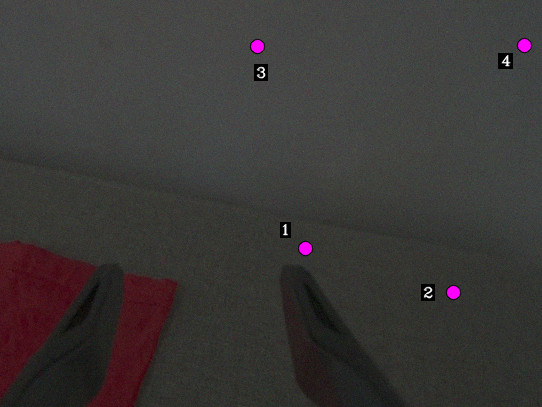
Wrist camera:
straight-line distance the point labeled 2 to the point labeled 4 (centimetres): 14.9
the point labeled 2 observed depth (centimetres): 26.5
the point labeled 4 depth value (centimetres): 27.2
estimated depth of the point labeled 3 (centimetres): 29.1
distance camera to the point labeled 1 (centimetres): 27.0
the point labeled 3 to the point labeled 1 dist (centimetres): 13.7
